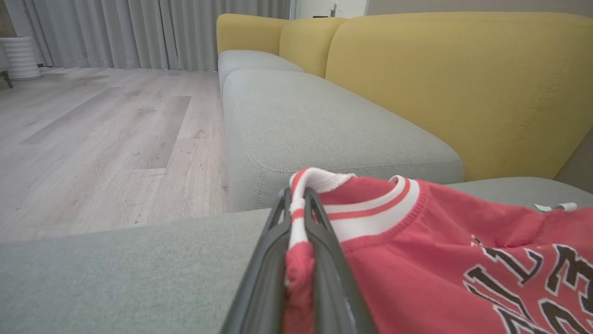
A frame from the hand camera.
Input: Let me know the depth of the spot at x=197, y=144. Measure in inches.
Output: 46.7 in.
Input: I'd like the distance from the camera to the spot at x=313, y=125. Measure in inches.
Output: 21.3 in.
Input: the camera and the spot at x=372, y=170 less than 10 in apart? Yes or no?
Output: No.
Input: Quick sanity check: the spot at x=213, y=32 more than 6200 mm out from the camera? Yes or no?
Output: No.
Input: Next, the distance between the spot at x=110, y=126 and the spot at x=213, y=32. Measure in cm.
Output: 218.3 cm.
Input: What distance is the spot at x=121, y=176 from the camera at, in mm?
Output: 886 mm.
